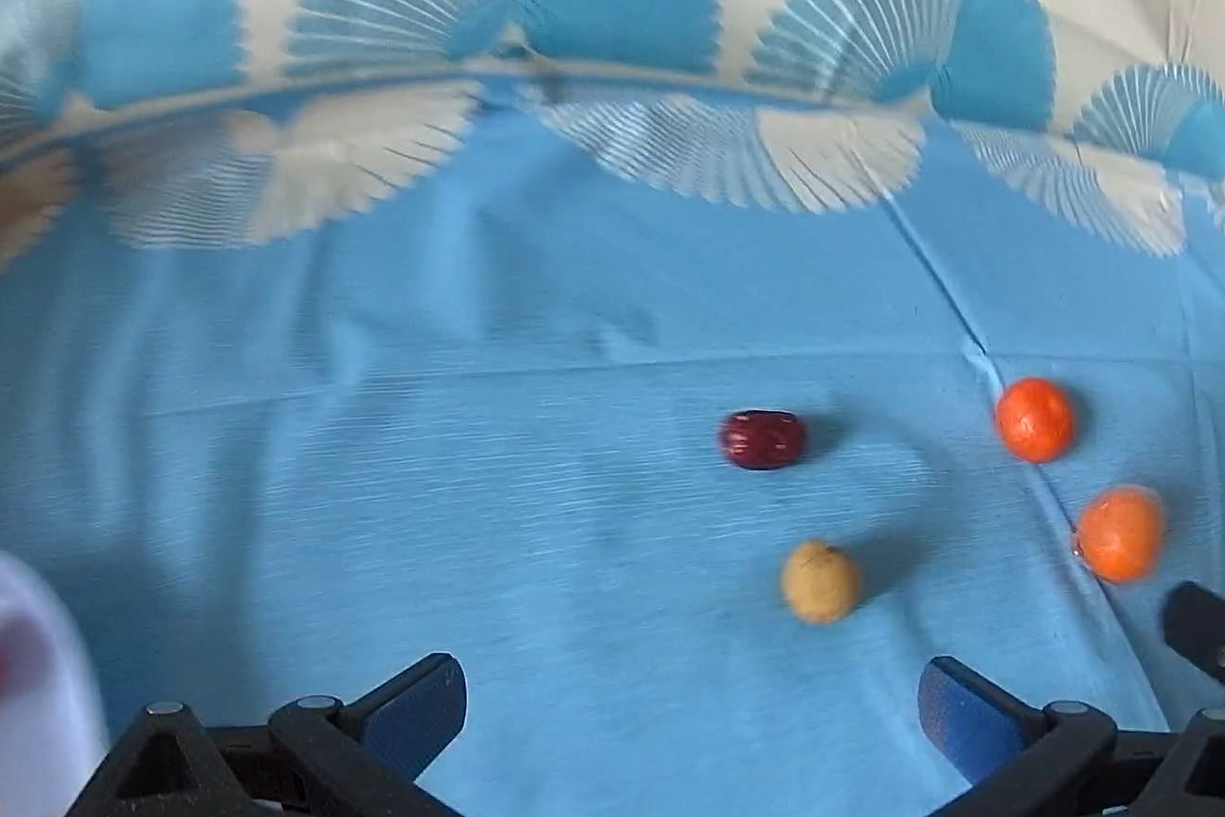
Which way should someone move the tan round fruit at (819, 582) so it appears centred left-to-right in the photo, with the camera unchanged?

left

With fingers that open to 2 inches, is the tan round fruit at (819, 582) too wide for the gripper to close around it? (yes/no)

no

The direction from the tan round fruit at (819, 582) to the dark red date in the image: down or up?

up

